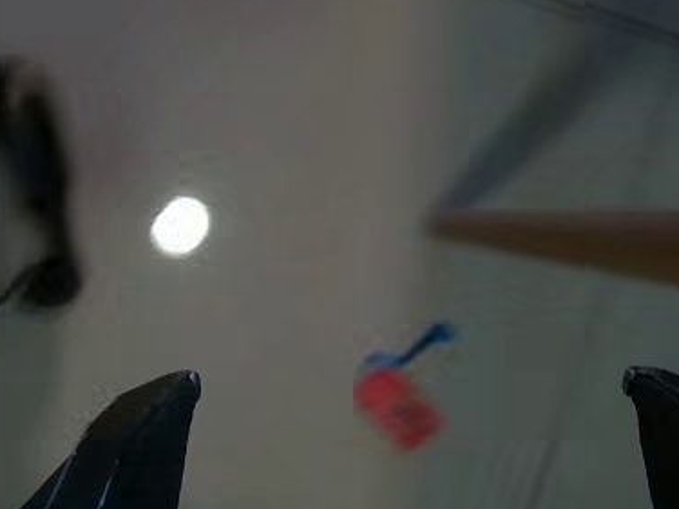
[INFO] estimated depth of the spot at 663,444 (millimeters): 98
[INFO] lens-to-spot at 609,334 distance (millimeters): 738
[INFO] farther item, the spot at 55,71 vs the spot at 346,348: spot at 346,348
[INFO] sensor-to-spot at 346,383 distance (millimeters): 683
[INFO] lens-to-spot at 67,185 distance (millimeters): 594
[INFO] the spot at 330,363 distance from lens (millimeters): 673
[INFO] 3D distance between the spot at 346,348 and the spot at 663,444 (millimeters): 579
